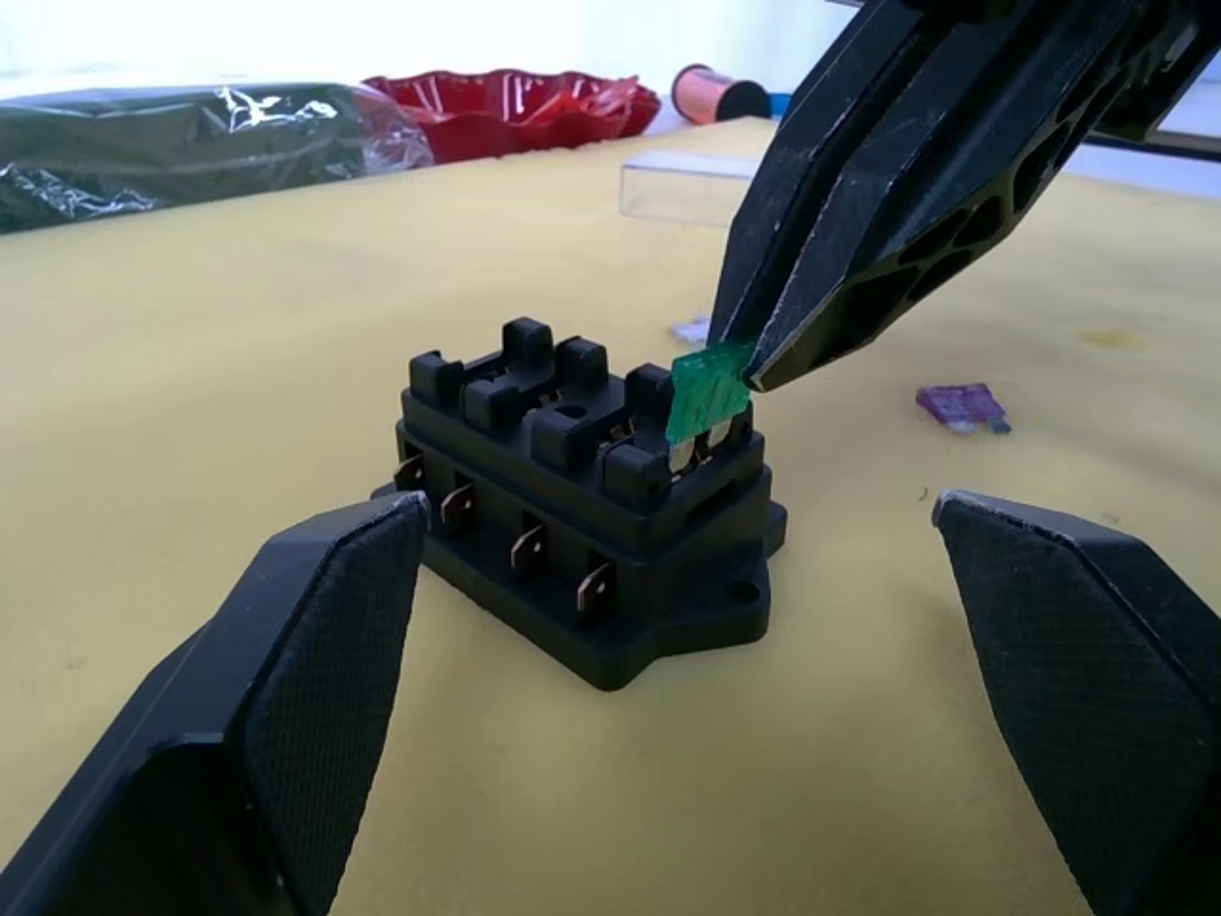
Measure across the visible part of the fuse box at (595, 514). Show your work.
Actual size ≈ 7.9 cm
Endpoints: (395, 435), (768, 582)
Apparent size = sqrt((768 - 395)^2 + (582 - 435)^2) = 401 px
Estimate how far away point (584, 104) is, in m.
0.610
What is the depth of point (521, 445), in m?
0.135
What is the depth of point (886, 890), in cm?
9.0
